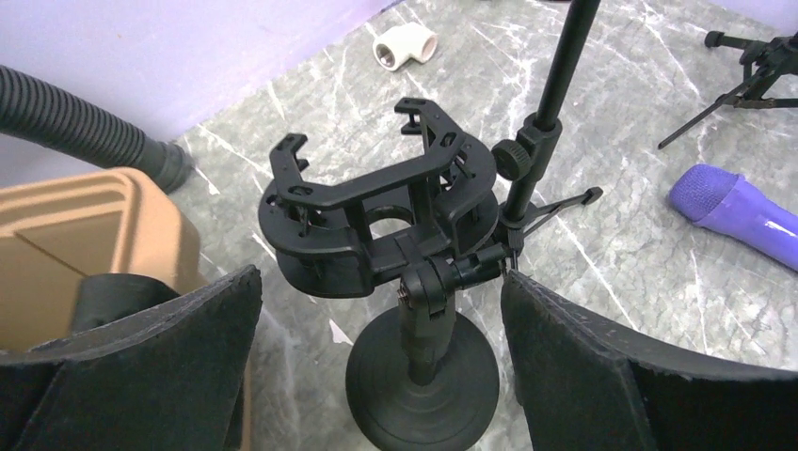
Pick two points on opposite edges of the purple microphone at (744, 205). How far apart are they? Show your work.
Actual span ≈ 4.1 cm
Edges: (731, 235), (754, 186)
Apparent span = √((754 − 731)² + (235 − 186)²) = 54 px
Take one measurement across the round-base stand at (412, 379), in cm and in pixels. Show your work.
Actual span ≈ 10.8 cm
Edges: (345, 379), (498, 379)
Apparent span = 498 − 345 = 153 px
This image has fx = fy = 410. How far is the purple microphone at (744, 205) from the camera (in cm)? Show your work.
Distance from the camera = focal length × actual span ÷ apparent span = 410 × 4.1 ÷ 54 = 31.1 cm
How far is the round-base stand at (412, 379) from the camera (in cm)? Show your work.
Distance from the camera = focal length × actual span ÷ apparent span = 410 × 10.8 ÷ 153 = 28.9 cm
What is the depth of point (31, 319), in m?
0.248
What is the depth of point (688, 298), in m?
0.317
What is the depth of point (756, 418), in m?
0.047
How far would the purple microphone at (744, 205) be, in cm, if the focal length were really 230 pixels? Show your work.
Distance from the camera = focal length × actual span ÷ apparent span = 230 × 4.1 ÷ 54 = 17.5 cm
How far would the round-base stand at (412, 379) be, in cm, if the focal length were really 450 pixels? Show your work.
Distance from the camera = focal length × actual span ÷ apparent span = 450 × 10.8 ÷ 153 = 31.8 cm
